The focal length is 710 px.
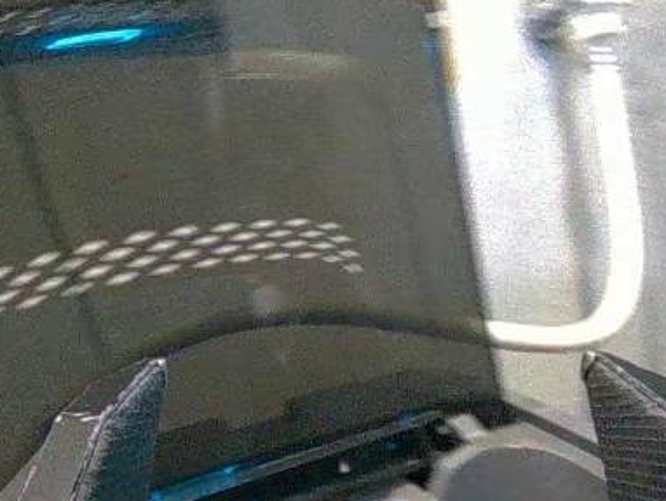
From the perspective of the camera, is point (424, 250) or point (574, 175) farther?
point (574, 175)

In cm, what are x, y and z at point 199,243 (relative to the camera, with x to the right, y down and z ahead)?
(-7.0, -0.4, 37.4)

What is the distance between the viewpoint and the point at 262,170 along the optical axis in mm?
382

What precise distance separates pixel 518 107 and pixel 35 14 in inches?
18.65

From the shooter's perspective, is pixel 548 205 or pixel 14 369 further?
pixel 548 205

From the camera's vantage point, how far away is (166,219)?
1.192 feet

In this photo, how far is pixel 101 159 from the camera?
1.127 ft

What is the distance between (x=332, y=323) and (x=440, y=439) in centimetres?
9.7

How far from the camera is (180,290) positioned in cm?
37.2

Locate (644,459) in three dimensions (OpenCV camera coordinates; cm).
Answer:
(4.1, 2.7, 9.5)

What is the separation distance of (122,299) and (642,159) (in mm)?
600

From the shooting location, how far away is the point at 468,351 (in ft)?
1.462

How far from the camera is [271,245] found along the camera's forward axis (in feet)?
1.286

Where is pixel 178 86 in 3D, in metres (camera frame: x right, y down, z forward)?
(-0.077, -0.082, 0.356)

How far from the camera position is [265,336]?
15.54 inches

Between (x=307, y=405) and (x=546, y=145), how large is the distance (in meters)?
0.410

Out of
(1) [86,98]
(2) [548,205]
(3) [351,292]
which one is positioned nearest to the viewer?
(1) [86,98]

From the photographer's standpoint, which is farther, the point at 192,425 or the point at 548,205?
the point at 548,205

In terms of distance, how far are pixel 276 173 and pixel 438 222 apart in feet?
0.350

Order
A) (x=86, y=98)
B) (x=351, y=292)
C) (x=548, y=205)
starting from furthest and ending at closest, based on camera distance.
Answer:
(x=548, y=205)
(x=351, y=292)
(x=86, y=98)

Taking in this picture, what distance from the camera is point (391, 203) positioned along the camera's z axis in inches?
16.47

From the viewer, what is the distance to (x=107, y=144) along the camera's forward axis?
0.343 metres

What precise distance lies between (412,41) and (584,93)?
0.328 meters
